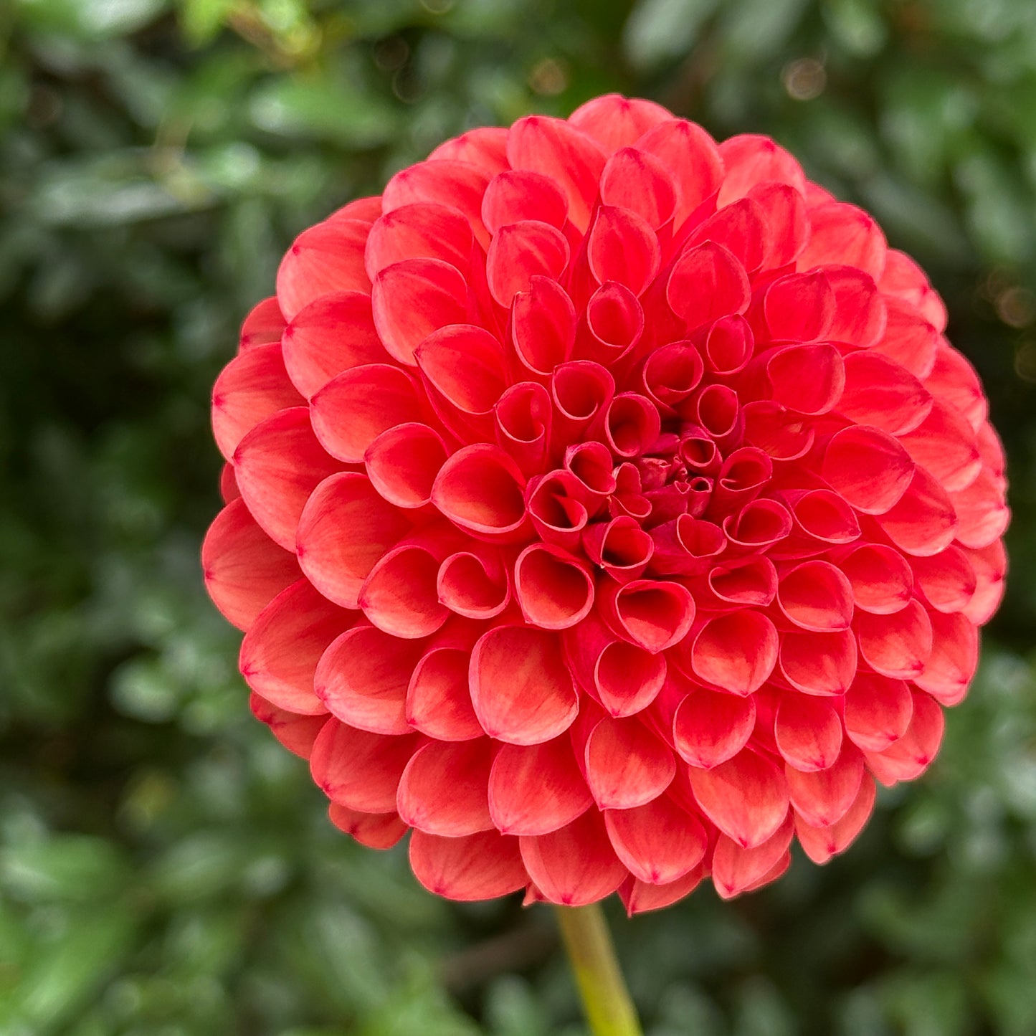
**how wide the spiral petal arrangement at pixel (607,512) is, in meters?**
0.098 meters

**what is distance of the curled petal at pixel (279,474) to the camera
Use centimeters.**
19.4 centimeters

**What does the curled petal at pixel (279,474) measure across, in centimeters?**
1.6 centimeters

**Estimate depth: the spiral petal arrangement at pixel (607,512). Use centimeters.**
20.4 centimeters

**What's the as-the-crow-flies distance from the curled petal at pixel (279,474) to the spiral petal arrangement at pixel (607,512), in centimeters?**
4.2 centimeters

